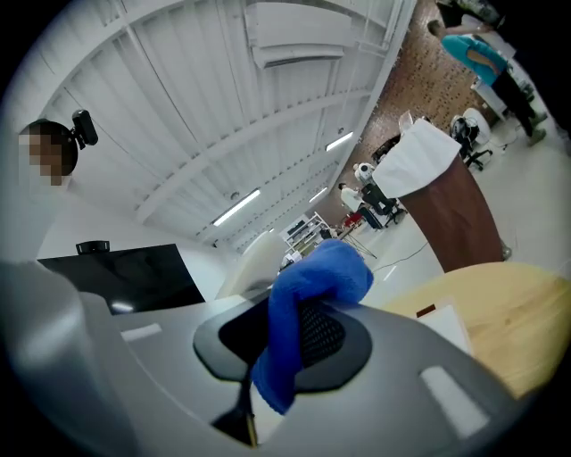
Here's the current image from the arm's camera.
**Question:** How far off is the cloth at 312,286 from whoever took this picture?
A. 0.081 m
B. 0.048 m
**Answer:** A

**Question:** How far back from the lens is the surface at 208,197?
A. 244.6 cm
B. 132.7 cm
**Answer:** A

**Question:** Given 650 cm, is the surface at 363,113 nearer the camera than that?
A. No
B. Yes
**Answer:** B

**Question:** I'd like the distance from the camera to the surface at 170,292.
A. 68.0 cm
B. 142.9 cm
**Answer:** A

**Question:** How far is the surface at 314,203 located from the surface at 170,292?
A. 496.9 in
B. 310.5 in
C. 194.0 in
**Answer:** C

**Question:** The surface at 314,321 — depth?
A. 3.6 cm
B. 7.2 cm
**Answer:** B

